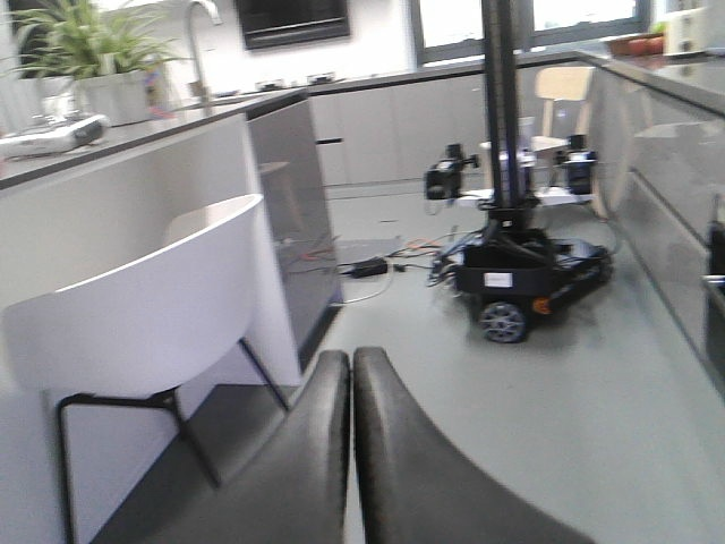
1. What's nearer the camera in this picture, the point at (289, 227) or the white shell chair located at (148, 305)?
the white shell chair located at (148, 305)
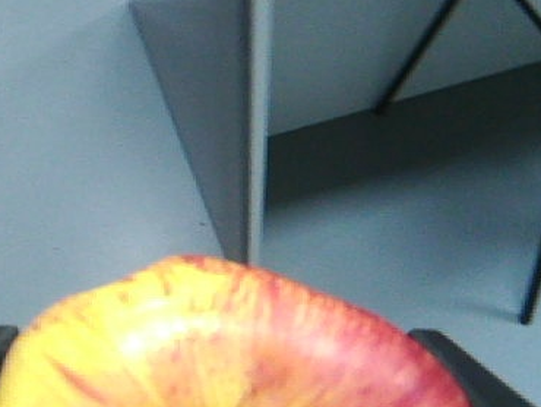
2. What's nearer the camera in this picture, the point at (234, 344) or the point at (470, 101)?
the point at (234, 344)
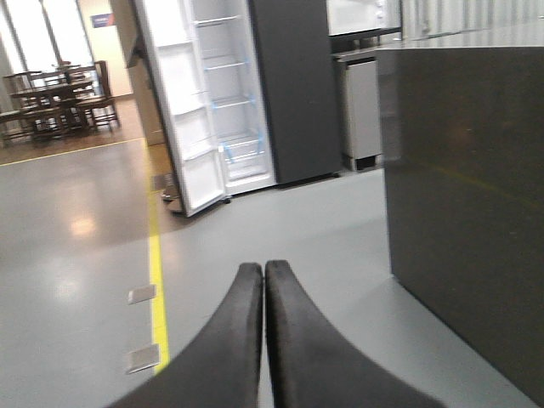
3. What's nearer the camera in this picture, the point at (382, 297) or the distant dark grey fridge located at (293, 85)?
the point at (382, 297)
